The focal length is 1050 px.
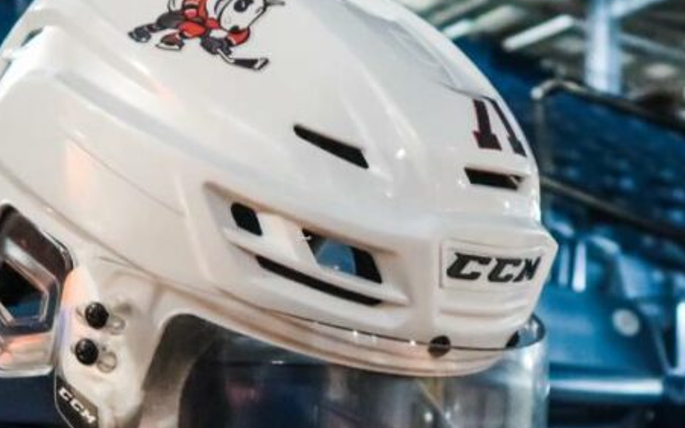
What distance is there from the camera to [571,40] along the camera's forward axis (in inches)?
486

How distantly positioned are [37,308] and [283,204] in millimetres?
357

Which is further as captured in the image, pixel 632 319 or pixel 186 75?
pixel 632 319

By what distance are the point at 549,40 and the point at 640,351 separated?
11.2 metres

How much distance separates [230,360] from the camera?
615 mm

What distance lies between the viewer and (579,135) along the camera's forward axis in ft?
21.9

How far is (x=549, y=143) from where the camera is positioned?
374 centimetres

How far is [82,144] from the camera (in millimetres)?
669

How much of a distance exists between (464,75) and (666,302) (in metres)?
1.22

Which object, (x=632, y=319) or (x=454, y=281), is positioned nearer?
(x=454, y=281)

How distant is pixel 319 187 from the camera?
2.02ft

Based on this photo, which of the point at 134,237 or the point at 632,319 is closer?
the point at 134,237

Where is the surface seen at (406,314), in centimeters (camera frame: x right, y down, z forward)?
(4, 6, 61)

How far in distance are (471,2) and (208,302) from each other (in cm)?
1109

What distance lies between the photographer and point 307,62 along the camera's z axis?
2.20 feet

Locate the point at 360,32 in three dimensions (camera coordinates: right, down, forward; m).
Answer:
(0.01, -0.12, 0.71)

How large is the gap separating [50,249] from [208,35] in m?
0.16

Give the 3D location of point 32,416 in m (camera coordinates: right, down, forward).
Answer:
(-0.18, 0.12, 0.66)

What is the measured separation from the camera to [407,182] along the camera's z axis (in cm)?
63

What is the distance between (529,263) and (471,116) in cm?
10

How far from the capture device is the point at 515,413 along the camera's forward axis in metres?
0.69
